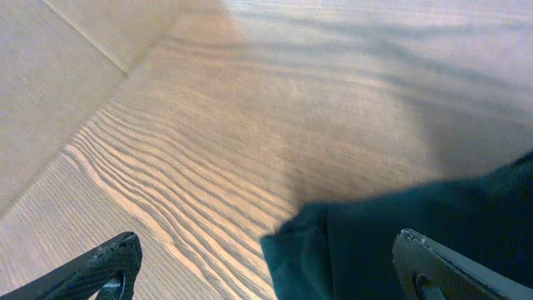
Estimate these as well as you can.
Prompt: Looking at the image, how far left or right of the fingertips is the fabric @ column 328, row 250?
(A) 1.6 in to the left (B) 1.6 in to the right
Response: (B) 1.6 in to the right

Prompt: From the camera's perspective on the wrist, up or down to point at the fabric?
(A) down (B) up
Response: (A) down

Prompt: How far away along the pointing direction is the fabric from the gripper fingertips?
(A) 4.4 in (B) 2.3 in
Response: (B) 2.3 in

